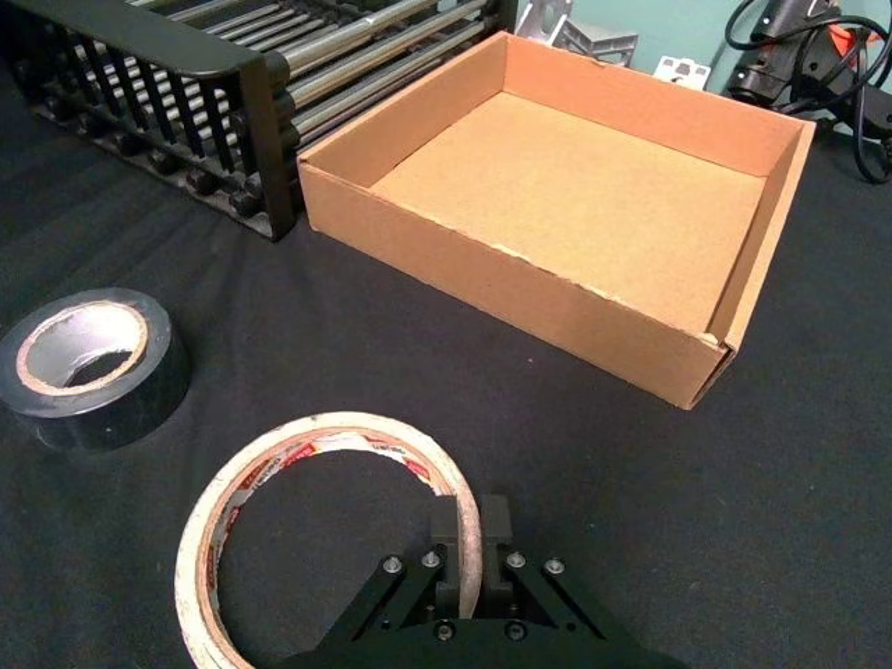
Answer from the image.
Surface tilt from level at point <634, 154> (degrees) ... 0
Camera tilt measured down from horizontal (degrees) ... 49
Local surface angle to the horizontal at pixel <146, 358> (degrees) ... 6
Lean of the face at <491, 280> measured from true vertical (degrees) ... 2
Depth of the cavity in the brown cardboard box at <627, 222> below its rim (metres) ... 0.037
